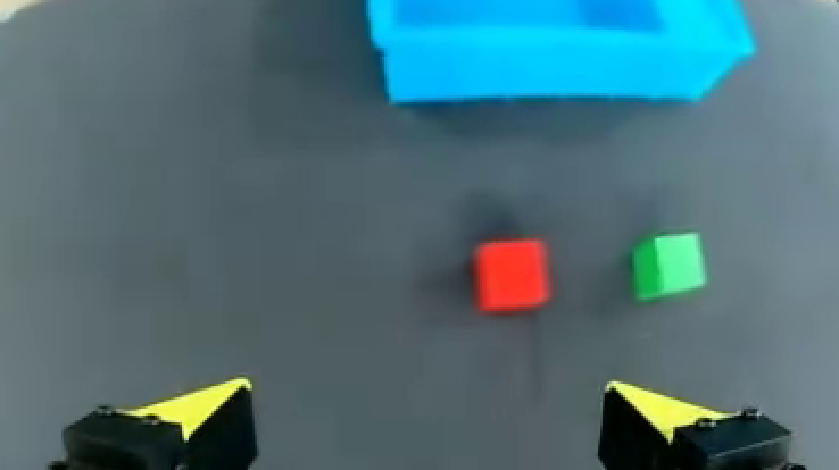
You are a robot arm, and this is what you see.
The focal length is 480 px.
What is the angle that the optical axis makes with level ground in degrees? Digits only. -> 76
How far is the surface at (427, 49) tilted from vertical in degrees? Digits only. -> 4
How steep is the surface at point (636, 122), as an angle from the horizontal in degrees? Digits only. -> 0
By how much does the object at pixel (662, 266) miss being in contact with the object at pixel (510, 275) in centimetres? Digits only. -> 5.0
